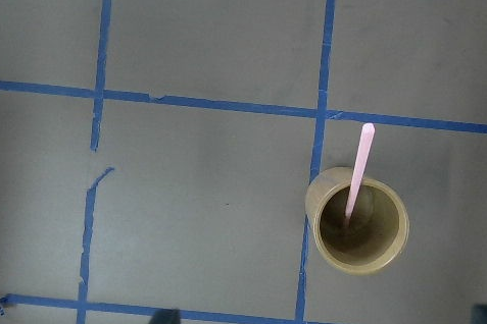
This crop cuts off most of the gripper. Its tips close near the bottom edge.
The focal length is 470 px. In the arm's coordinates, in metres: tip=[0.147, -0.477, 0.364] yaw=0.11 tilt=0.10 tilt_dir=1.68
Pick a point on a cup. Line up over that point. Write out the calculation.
Cup: pixel (361, 248)
Where the gripper would land: (300, 201)
Gap right in the picture: about 0.058 m
Gap up in the picture: about -0.039 m
Picture right, in the arm's axes = (cos(yaw), sin(yaw)) = (cos(0.11), sin(0.11)) = (0.994, 0.110)
Picture up, in the arm's axes = (-sin(yaw), cos(yaw)) = (-0.110, 0.994)
Move = gap right * picture right + gap up * picture up = 0.058 * (0.994, 0.110) + (-0.039) * (-0.110, 0.994) = (0.062, -0.032) m
Target = tip + move = (0.147, -0.477) + (0.062, -0.032) = (0.209, -0.509) m
Length of the move = sqrt(0.062^2 + (-0.032)^2) = 0.070 m
Lined up before moving (within 0.02 m)? 0.070 >= 0.02, so no
